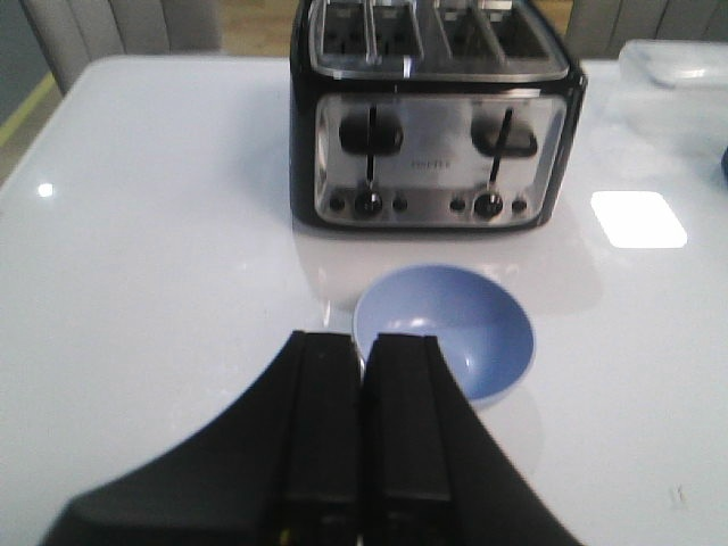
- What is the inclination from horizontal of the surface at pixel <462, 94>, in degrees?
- 84°.
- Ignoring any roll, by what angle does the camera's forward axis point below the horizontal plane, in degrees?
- 46°.
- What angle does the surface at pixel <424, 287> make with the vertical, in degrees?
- 25°.
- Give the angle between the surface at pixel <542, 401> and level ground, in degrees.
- 0°.
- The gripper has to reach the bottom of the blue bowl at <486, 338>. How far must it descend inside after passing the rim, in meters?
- 0.046 meters.
